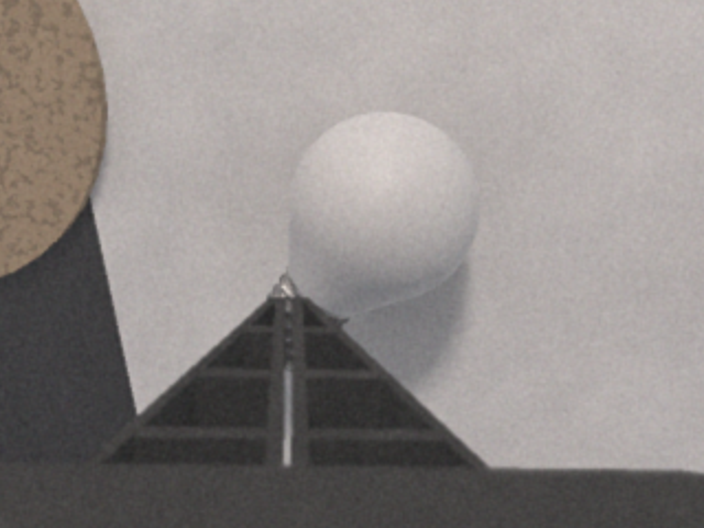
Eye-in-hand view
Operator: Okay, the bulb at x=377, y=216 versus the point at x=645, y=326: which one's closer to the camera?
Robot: bulb at x=377, y=216
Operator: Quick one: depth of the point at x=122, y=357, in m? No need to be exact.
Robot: 0.19
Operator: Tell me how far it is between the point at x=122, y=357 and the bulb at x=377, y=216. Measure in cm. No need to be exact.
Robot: 9
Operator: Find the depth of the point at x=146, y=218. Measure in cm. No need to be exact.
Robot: 17
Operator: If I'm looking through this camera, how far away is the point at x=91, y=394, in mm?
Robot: 191
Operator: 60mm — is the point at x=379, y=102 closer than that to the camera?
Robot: no
